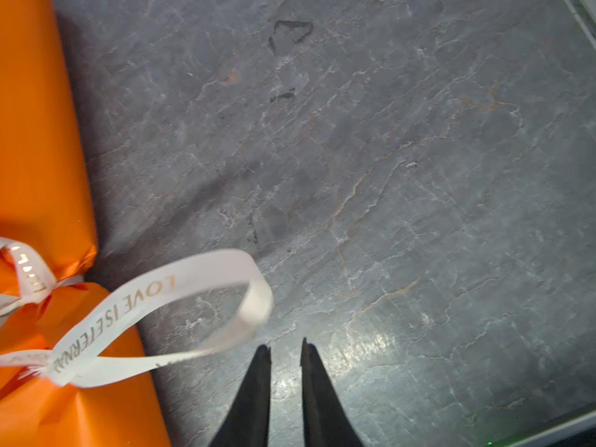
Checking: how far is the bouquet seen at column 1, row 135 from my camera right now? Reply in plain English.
Looking through the camera, the bouquet seen at column 1, row 135 is about 20.2 centimetres away.

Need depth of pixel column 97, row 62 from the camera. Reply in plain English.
The distance from the camera to pixel column 97, row 62 is 27.6 centimetres.

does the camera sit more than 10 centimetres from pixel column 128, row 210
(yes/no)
Yes

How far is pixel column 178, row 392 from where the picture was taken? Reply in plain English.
The camera depth at pixel column 178, row 392 is 25.6 centimetres.

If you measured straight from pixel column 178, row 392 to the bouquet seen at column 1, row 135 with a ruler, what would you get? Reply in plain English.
Taking depth into account, pixel column 178, row 392 and the bouquet seen at column 1, row 135 are 27.4 centimetres apart.

